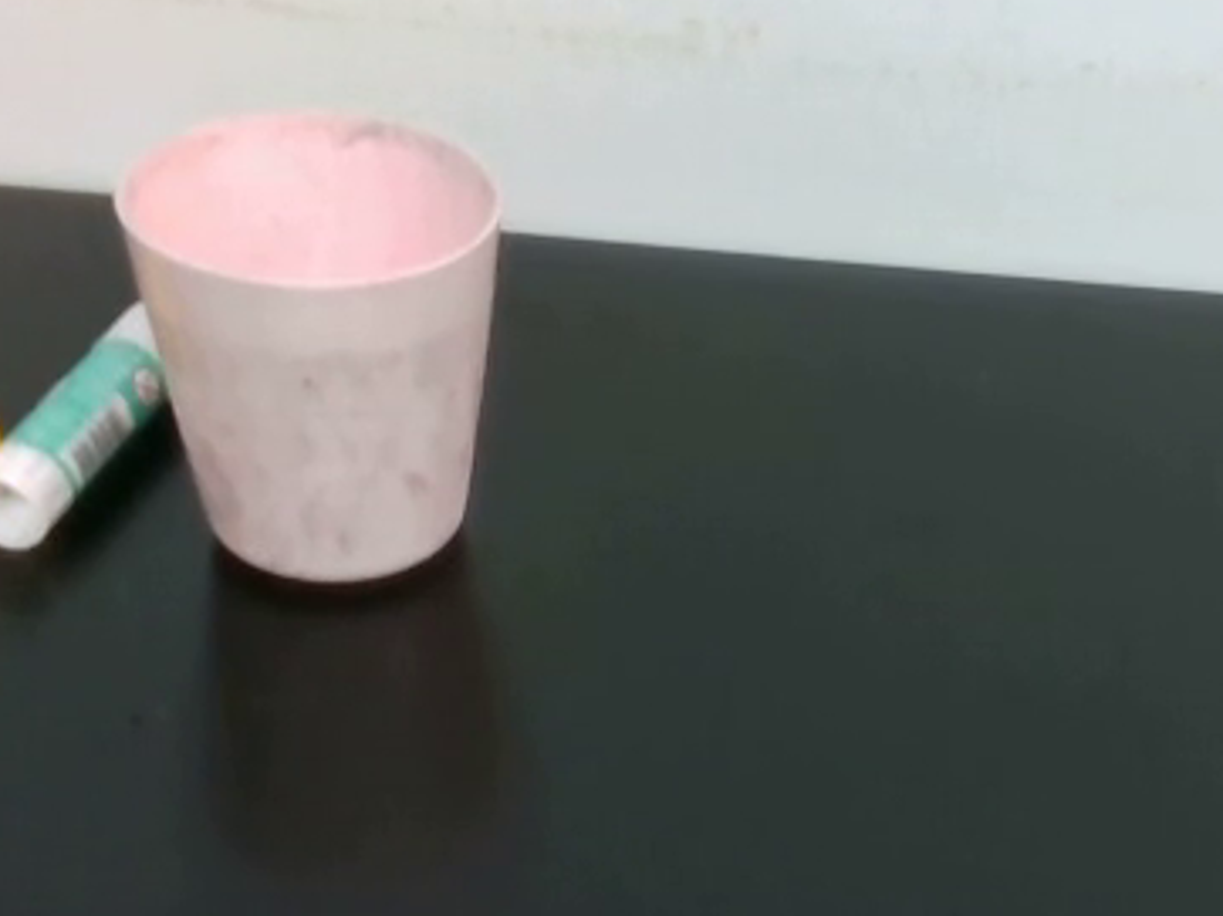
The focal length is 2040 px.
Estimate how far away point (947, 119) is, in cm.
62.3
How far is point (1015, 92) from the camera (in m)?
0.62
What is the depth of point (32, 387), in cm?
53.2
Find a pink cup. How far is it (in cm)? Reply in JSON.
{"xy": [315, 339], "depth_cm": 43.2}
